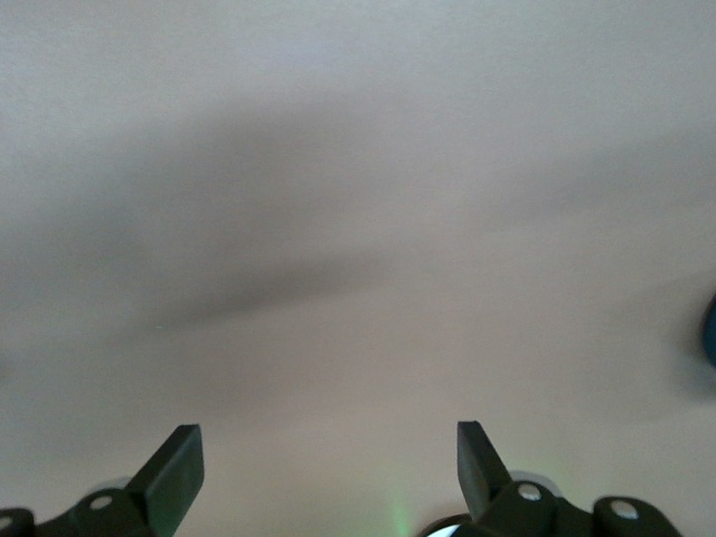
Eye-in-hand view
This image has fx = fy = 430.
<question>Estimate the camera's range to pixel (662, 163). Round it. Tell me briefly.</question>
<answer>Close to 33 cm.</answer>
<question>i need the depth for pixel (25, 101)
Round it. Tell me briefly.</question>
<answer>It's about 28 cm away.</answer>
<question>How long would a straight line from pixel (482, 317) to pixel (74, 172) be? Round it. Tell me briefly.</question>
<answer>Estimated: 34 cm.</answer>
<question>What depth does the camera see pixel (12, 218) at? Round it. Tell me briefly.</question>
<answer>Close to 32 cm.</answer>
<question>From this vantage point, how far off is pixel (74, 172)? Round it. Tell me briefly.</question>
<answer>Maybe 30 cm.</answer>
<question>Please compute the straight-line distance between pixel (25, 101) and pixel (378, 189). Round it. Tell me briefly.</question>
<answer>Estimated: 24 cm.</answer>
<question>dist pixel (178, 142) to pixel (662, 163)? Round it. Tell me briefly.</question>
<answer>Around 36 cm, point to point.</answer>
